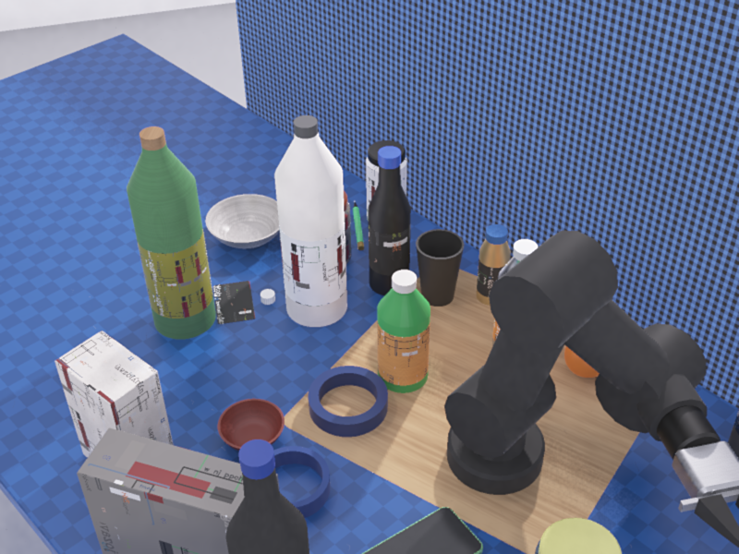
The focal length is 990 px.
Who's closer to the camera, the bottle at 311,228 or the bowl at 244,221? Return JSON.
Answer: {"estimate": "bottle"}
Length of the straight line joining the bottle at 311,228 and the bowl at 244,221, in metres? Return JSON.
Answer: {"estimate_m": 0.32}
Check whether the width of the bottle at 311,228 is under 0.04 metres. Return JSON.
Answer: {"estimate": false}
